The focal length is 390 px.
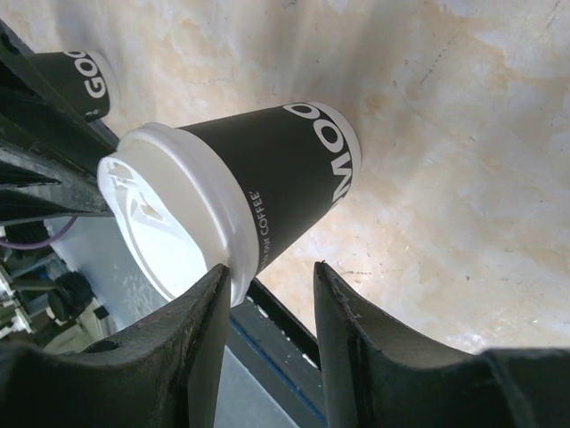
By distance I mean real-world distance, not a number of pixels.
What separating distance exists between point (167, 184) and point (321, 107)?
0.354 feet

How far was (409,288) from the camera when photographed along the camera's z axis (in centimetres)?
23.9

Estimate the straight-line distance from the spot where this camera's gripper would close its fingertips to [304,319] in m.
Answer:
0.202

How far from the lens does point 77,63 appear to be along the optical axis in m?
0.358

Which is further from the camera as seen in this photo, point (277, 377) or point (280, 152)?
point (277, 377)

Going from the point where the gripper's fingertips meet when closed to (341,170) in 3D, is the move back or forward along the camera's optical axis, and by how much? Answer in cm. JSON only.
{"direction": "forward", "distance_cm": 5.4}

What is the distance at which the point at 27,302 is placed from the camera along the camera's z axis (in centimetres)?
323.9

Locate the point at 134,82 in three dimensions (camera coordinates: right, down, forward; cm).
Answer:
(-14.1, -12.4, 36.1)

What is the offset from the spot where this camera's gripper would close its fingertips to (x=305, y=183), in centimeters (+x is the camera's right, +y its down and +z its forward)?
(1.4, -3.6, 3.0)

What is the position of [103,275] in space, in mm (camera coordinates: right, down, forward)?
(-348, 117, 732)

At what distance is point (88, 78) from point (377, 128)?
11.56 inches

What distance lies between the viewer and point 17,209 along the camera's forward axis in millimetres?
182

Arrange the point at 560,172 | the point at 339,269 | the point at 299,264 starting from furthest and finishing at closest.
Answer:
the point at 299,264, the point at 339,269, the point at 560,172

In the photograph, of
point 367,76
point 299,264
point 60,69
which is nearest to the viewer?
point 367,76

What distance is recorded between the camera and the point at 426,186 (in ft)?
0.662

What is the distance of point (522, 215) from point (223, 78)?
205 millimetres

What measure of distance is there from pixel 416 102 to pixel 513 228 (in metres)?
0.075

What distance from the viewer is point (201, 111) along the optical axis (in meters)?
0.308

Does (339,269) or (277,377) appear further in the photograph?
(277,377)

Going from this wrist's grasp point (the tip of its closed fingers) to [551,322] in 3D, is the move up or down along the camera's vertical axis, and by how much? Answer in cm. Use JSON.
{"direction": "down", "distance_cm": 3.1}

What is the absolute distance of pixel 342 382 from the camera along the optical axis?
8.3 centimetres

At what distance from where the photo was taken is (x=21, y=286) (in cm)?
294.4

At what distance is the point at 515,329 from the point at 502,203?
0.072 metres

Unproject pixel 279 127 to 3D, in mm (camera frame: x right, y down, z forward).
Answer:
(-3, -41, 184)

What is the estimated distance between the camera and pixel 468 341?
0.738ft

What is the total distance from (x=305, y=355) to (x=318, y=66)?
0.257 meters

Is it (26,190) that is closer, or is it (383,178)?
(26,190)
